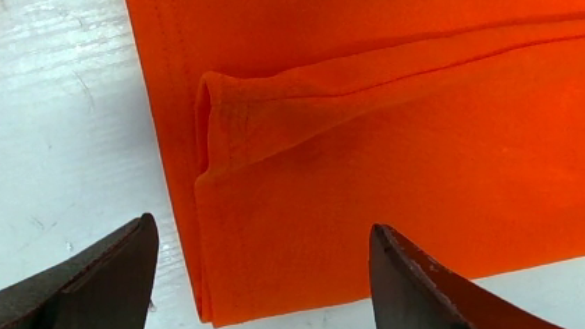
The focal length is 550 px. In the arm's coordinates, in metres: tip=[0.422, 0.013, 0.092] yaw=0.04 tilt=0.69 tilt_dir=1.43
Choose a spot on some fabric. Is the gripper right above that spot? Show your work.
Fabric: at (450, 36)
Where the gripper would land: (244, 175)
Offset right in the picture ~ 0.084 m
Offset up in the picture ~ 0.056 m
Picture right, in the arm's axes = (cos(yaw), sin(yaw)) = (cos(0.04), sin(0.04)) = (0.999, 0.040)
Picture up, in the arm's axes = (-sin(yaw), cos(yaw)) = (-0.040, 0.999)
Move = offset right * picture right + offset up * picture up = 0.084 * (0.999, 0.040) + 0.056 * (-0.040, 0.999) = (0.082, 0.059) m
New position = tip + move = (0.422, 0.013) + (0.082, 0.059) = (0.504, 0.072) m
Length of the move = sqrt(0.082**2 + 0.059**2) = 0.101 m
Lined up (within 0.02 m)? 0.101 >= 0.02, so no
